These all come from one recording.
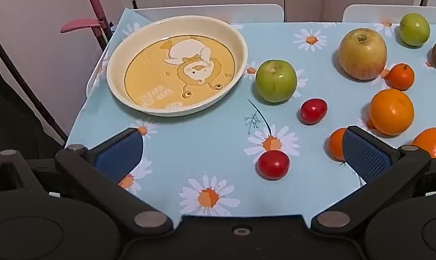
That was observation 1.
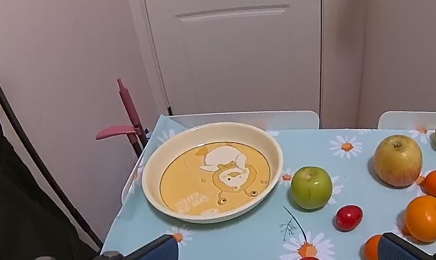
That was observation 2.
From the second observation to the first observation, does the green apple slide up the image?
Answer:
yes
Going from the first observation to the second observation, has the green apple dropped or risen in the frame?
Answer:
dropped
